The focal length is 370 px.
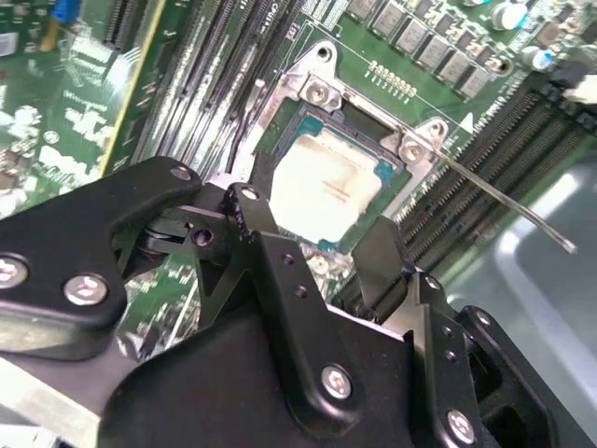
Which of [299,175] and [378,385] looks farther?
[299,175]

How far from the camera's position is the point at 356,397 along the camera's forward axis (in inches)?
2.48

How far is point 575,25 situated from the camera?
0.441ft

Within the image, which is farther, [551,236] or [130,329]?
[130,329]

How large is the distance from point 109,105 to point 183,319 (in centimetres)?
12.4

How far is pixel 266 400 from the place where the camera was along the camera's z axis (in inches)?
2.46

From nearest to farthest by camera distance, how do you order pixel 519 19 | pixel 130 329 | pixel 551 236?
pixel 519 19, pixel 551 236, pixel 130 329

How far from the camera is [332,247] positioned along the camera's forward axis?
18.0cm

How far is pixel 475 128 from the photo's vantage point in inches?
6.09

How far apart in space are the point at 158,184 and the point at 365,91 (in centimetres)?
9.1

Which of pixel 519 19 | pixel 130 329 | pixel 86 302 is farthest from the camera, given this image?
pixel 130 329

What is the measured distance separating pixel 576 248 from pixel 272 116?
0.447 feet

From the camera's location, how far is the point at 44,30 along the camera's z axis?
0.124 metres

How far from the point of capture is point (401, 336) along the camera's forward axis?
0.328 ft

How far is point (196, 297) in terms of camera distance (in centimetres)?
20.7

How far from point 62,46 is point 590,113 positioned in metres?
0.202

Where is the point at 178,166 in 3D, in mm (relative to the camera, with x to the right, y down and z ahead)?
(-35, -16, 109)

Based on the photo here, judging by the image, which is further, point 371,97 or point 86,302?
point 371,97

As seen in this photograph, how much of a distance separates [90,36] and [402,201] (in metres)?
0.145

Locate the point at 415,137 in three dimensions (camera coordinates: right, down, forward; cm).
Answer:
(4.9, -3.5, 15.3)

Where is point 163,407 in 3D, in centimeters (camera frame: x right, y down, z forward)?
(-2.0, 2.7, 5.4)

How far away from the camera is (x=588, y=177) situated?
15.9cm
